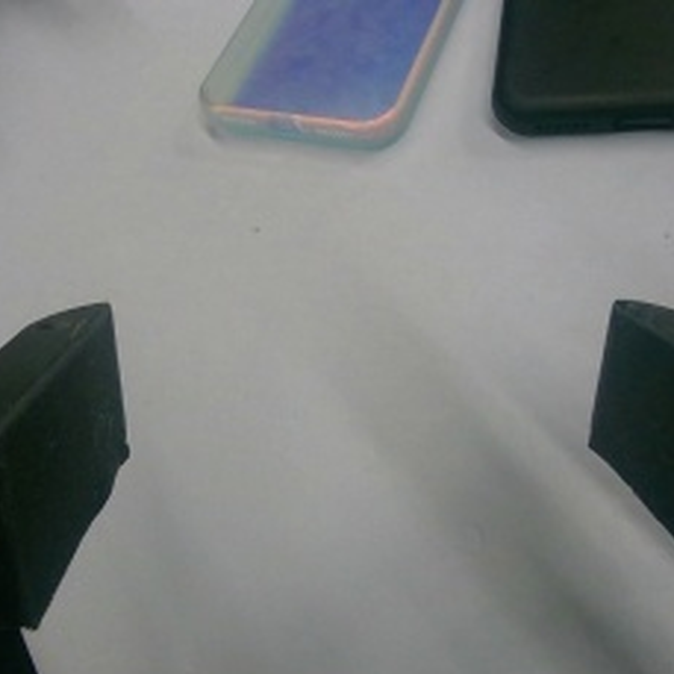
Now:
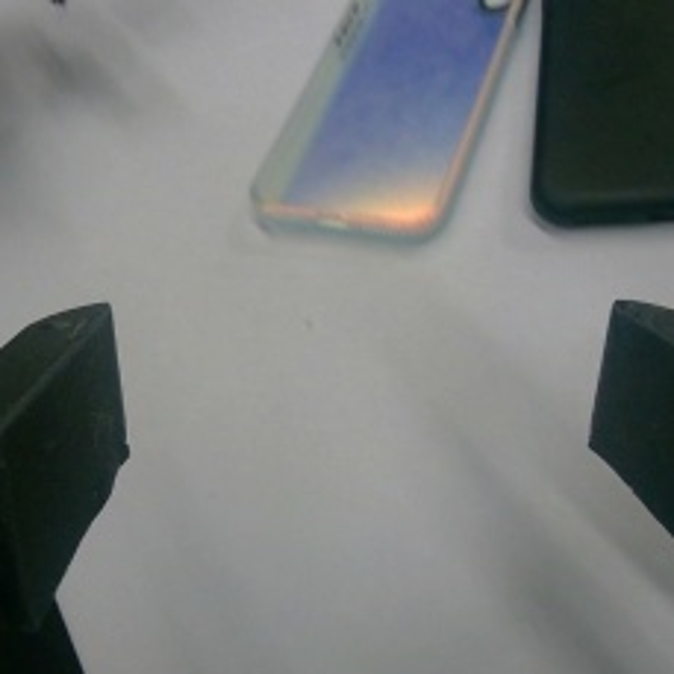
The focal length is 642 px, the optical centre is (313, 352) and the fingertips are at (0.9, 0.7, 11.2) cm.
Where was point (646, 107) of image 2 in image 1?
[613, 11]
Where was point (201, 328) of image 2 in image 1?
[143, 236]
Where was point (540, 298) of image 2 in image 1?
[499, 206]
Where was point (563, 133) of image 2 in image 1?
[528, 36]
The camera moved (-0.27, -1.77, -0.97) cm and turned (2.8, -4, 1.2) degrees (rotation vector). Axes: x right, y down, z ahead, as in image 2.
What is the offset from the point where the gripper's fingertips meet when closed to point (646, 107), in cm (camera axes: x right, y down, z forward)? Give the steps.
Same point in image 1: (613, 11)
Lens distortion: small
Without the rotation = (613, 11) rotated by (-2.8, 4, -1.2) degrees = (654, 32)
Disparity in y = 32 - 107 = -75 px
Pixels from centre = 32 - 352 = -320 px
Depth = (focal length × move down - pixels from centre × move ahead) / disparity = (642 × (-1.77) - (-320) × (-0.97)) / (-75) = (-1136.34 - 310.4) / (-75) = -1446.74 / (-75) = 19.3 cm
Right of the camera = (x - centre x) × depth / focal length = (646 - 313) × 19.3 / 642 = 10.0 cm
Down from the camera = (y - centre y) × depth / focal length = (107 - 352) × 19.3 / 642 = -7.4 cm
From the fingertips = (right, down, depth) - fingertips = (10.0, -7.4, 19.3) - (0.9, 0.7, 11.2) = (9.1, -8.1, 8.1) cm
If I closed now, would that point be between the fingertips? no
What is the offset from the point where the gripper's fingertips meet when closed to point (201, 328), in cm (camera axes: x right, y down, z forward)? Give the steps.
Same point in image 1: (143, 236)
Lens distortion: small
Without the rotation = (143, 236) rotated by (-2.8, 4, -1.2) degrees = (189, 273)
Disparity in y = 273 - 328 = -55 px
Pixels from centre = 273 - 352 = -79 px
Depth = (focal length × move down - pixels from centre × move ahead) / disparity = (642 × (-1.77) - (-79) × (-0.97)) / (-55) = (-1136.34 - 76.63) / (-55) = -1212.97 / (-55) = 22.1 cm
Right of the camera = (x - centre x) × depth / focal length = (201 - 313) × 22.1 / 642 = -3.9 cm
Down from the camera = (y - centre y) × depth / focal length = (328 - 352) × 22.1 / 642 = -0.8 cm
From the fingertips = (right, down, depth) - fingertips = (-3.9, -0.8, 22.1) - (0.9, 0.7, 11.2) = (-4.8, -1.5, 10.9) cm
If I closed now, would that point be between the fingertips? no
